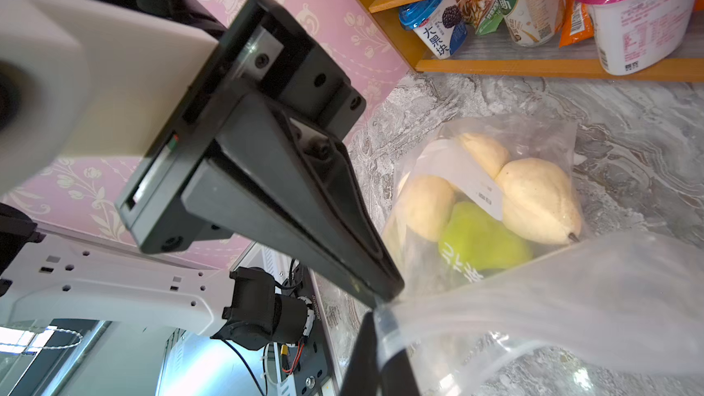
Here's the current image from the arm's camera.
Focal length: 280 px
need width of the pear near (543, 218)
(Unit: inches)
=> 2.4in
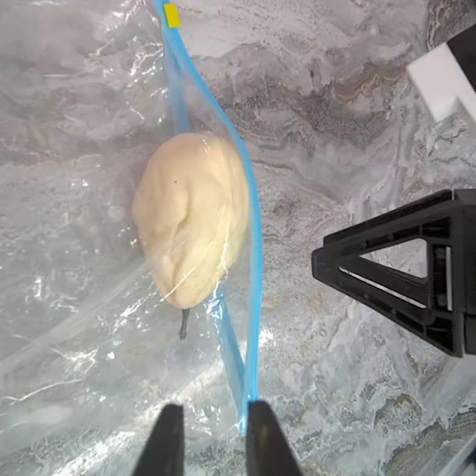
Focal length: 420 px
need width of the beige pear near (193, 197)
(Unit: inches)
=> 2.6in
